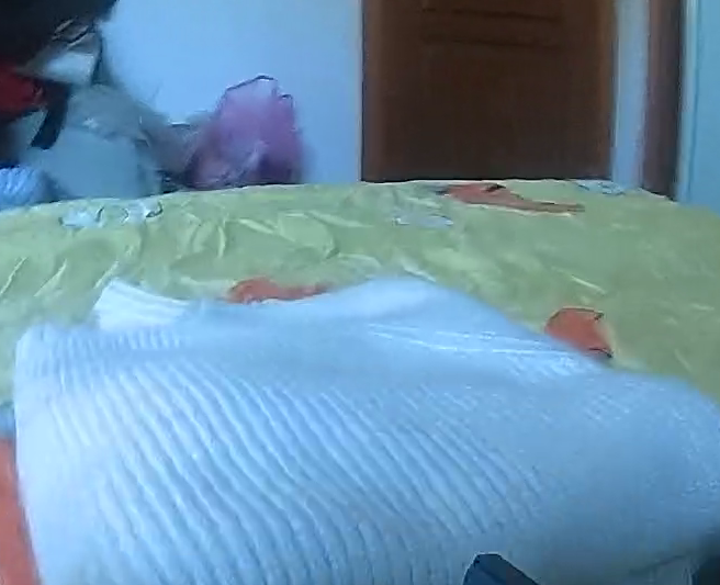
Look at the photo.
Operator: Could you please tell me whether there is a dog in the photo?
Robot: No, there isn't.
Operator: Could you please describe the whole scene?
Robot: A white ribbed piece of fabric, which looks like a knit garment, lies on a yellow-green sheet with orange and pale patterns. Behind it are a brown door, a light-coloured wall and a pile of items that includes something pink or purple that looks like a bag. A small dark object pokes in at the bottom edge.
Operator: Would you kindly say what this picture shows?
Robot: It shows a white ribbed fabric item spread on a patterned yellow-green sheet, in a room with a brown door.
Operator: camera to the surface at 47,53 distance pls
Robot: The camera is 6.2 ft from the surface at 47,53.
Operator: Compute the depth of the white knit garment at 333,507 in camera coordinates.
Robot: The white knit garment at 333,507 sits about 0.7 ft away.
